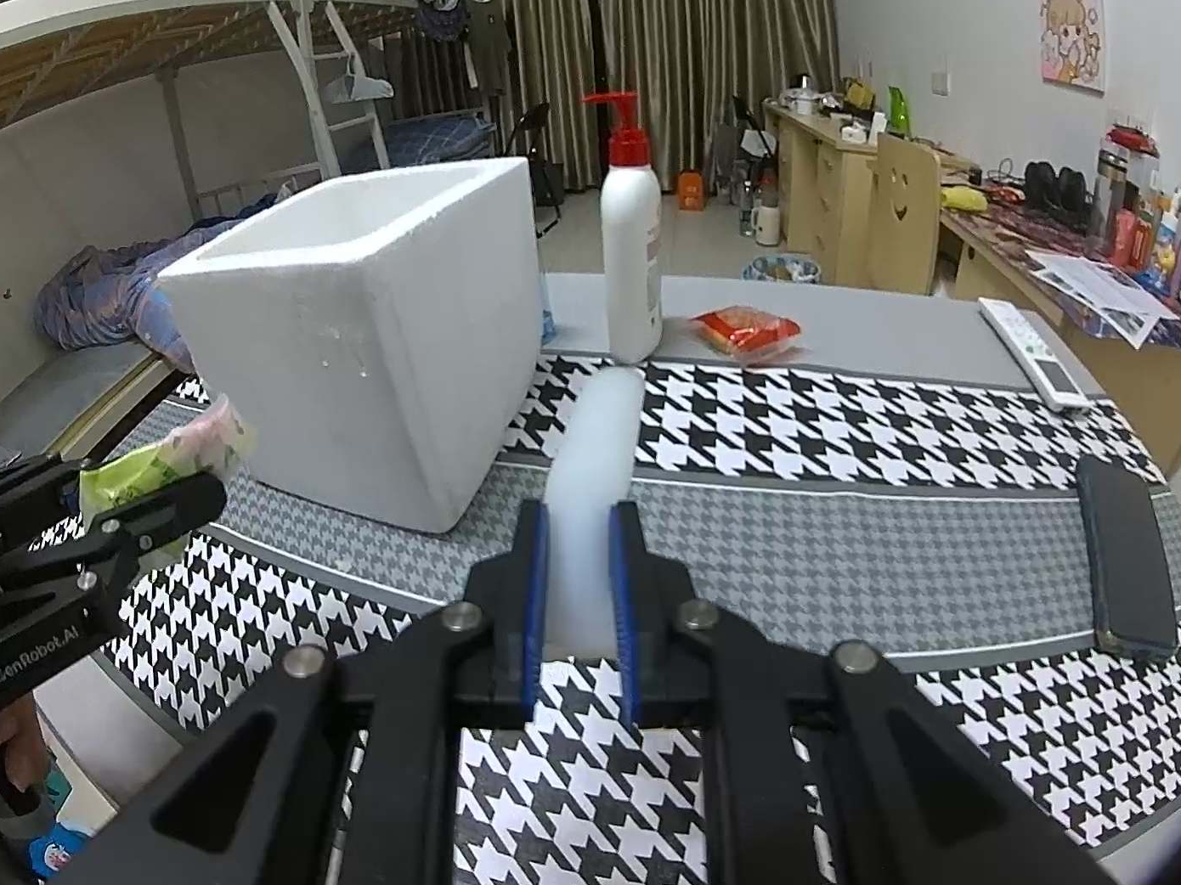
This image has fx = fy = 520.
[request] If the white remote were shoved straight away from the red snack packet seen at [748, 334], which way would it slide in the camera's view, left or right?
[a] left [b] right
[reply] b
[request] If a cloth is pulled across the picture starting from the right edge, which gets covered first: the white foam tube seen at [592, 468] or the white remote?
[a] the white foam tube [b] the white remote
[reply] b
